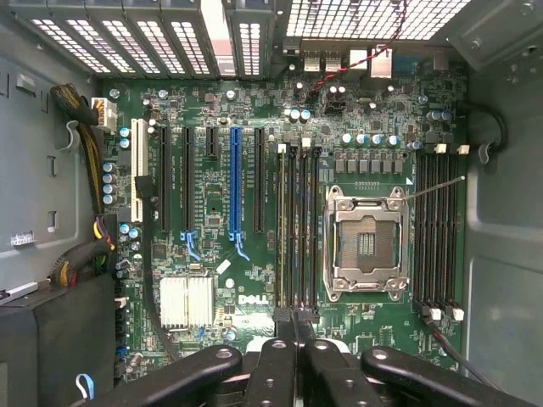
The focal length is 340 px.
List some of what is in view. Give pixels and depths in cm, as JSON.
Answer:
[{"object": "open processor socket", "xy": [366, 241], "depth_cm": 29.6}]

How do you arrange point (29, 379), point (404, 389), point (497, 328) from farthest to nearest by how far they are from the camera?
point (497, 328)
point (29, 379)
point (404, 389)

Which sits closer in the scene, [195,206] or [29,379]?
[29,379]

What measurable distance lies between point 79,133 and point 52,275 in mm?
110

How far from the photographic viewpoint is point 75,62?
9.83 inches

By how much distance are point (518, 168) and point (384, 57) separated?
13.2cm

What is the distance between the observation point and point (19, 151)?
19.8cm

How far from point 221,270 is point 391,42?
232mm

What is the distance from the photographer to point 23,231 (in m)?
0.201

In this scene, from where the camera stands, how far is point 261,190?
28.6cm

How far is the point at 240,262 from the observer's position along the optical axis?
0.295 metres

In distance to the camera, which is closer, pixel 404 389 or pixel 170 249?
pixel 404 389

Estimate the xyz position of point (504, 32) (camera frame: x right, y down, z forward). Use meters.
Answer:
(0.146, -0.109, 0.206)

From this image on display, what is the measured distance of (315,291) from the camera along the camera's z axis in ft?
0.960

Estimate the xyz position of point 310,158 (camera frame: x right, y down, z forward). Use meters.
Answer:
(0.034, -0.043, 0.292)

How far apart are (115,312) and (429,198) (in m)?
0.293

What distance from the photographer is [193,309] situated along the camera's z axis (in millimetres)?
286

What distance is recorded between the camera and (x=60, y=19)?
192 millimetres
